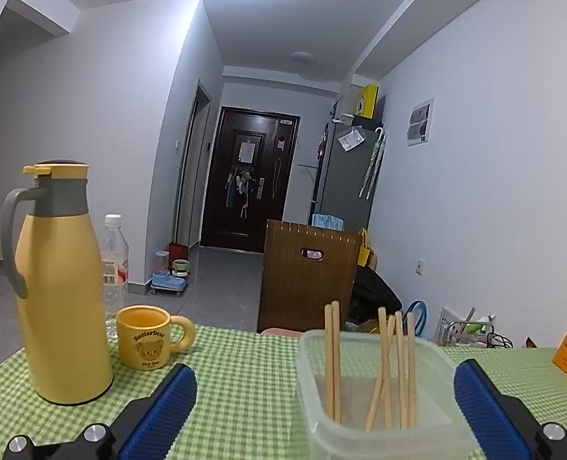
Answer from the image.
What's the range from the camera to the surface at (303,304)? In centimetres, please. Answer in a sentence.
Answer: In this image, the depth of the surface at (303,304) is roughly 129.1 centimetres.
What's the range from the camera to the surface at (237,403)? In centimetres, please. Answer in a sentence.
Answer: In this image, the depth of the surface at (237,403) is roughly 41.6 centimetres.
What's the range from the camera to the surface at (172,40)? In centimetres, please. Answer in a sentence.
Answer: In this image, the depth of the surface at (172,40) is roughly 234.0 centimetres.
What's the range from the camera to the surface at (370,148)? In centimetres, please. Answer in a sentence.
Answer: In this image, the depth of the surface at (370,148) is roughly 302.7 centimetres.
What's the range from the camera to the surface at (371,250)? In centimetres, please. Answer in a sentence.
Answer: In this image, the depth of the surface at (371,250) is roughly 286.7 centimetres.
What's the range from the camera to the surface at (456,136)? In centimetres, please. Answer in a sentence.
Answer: In this image, the depth of the surface at (456,136) is roughly 167.6 centimetres.
